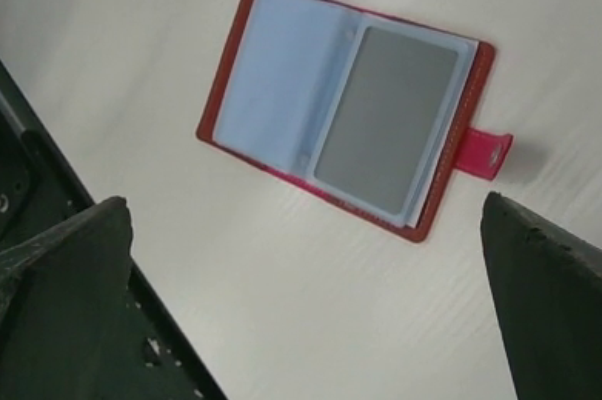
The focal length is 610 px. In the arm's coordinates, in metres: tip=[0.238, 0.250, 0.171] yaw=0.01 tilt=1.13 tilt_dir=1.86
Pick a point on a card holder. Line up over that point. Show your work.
Card holder: at (348, 100)
Where the gripper would land: (480, 226)
Offset right in the picture ~ -0.064 m
Offset up in the picture ~ 0.066 m
Picture right, in the arm's axes = (cos(yaw), sin(yaw)) = (cos(0.01), sin(0.01)) = (1.000, 0.010)
Picture up, in the arm's axes = (-sin(yaw), cos(yaw)) = (-0.010, 1.000)
Move = offset right * picture right + offset up * picture up = -0.064 * (1.000, 0.010) + 0.066 * (-0.010, 1.000) = (-0.065, 0.065) m
New position = tip + move = (0.238, 0.250) + (-0.065, 0.065) = (0.173, 0.315) m
Distance to move = sqrt((-0.065)**2 + 0.065**2) = 0.092 m
Lined up before the move (within 0.02 m)? 0.092 >= 0.02, so no
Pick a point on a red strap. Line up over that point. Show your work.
Red strap: at (482, 153)
Where the gripper would land: (480, 226)
Offset right in the picture ~ 0.003 m
Offset up in the picture ~ 0.034 m
Picture right, in the arm's axes = (cos(yaw), sin(yaw)) = (cos(0.01), sin(0.01)) = (1.000, 0.010)
Picture up, in the arm's axes = (-sin(yaw), cos(yaw)) = (-0.010, 1.000)
Move = offset right * picture right + offset up * picture up = 0.003 * (1.000, 0.010) + 0.034 * (-0.010, 1.000) = (0.003, 0.034) m
New position = tip + move = (0.238, 0.250) + (0.003, 0.034) = (0.241, 0.284) m
Distance to move = sqrt(0.003**2 + 0.034**2) = 0.034 m
Lined up before the move (within 0.02 m)? 0.034 >= 0.02, so no
